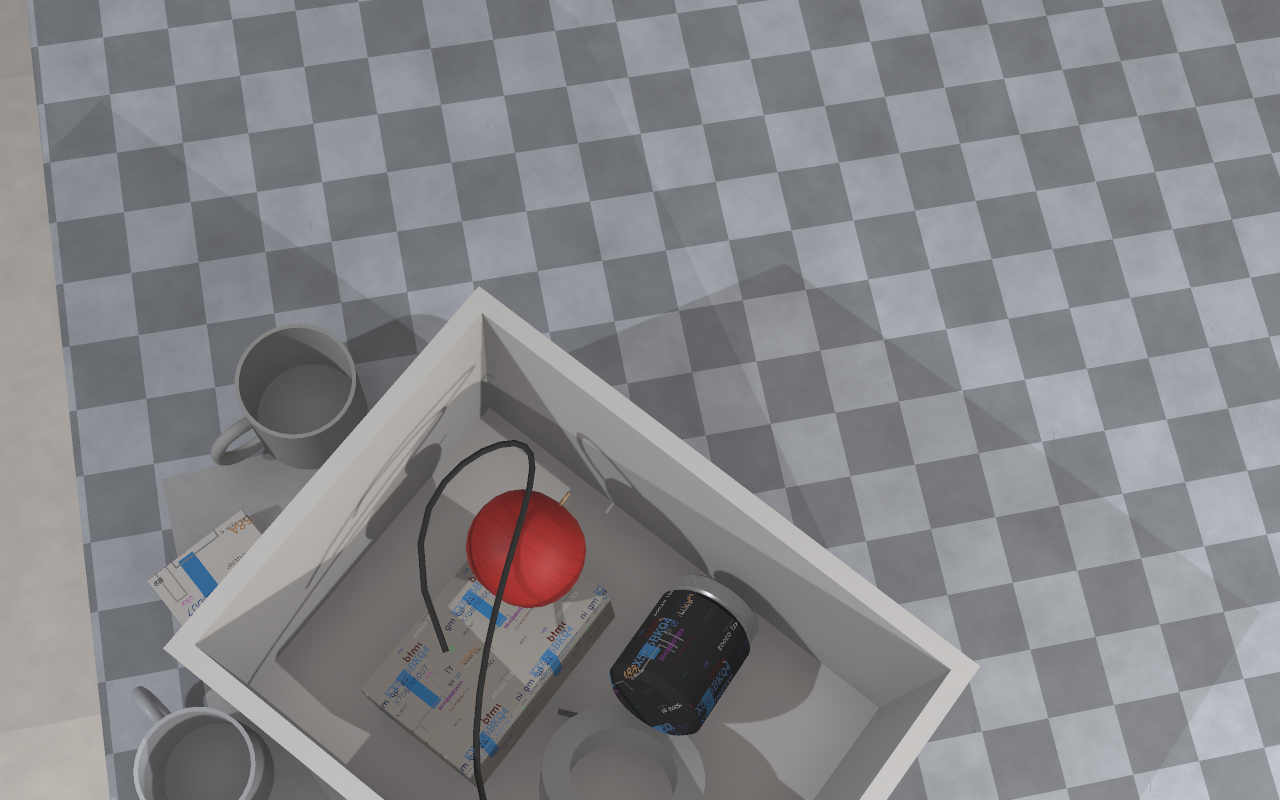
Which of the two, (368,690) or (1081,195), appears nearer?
(368,690)

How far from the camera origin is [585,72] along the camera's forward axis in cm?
135.9

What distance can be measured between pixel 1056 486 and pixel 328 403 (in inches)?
22.49

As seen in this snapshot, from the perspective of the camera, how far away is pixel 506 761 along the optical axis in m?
1.19

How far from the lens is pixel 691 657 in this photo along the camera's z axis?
1126mm

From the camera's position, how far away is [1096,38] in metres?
1.40

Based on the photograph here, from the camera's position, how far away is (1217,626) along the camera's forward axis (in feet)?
4.13

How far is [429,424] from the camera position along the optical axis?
1.14 metres

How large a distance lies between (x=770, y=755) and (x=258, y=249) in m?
0.56

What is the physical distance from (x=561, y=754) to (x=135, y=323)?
47.4cm

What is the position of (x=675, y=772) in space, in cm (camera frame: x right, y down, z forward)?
(2.5, 26.3, 115.3)

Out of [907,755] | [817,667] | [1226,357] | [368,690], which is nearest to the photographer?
[907,755]

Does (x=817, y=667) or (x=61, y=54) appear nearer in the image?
(x=817, y=667)

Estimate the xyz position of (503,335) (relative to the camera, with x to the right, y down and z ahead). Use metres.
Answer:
(-0.089, -0.042, 1.069)

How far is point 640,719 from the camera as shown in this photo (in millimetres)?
1168

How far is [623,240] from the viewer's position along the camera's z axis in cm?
131.8

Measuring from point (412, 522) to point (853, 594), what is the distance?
14.76 inches

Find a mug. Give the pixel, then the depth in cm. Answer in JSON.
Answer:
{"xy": [199, 755], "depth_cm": 117.6}
